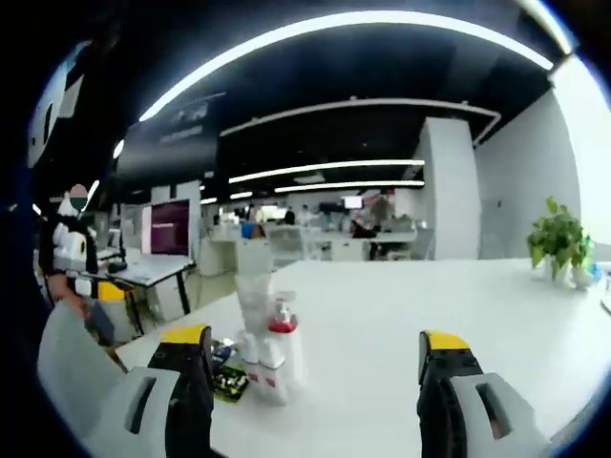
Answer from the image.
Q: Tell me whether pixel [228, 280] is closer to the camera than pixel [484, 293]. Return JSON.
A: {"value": false}
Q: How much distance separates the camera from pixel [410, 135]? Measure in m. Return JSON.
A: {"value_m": 3.37}
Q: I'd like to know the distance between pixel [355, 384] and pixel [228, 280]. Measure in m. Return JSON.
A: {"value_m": 3.44}
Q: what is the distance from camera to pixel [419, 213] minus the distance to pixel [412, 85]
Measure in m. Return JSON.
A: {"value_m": 2.87}
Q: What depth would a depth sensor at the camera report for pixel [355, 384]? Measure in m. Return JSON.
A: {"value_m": 0.27}
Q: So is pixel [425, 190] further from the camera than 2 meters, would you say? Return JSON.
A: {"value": true}
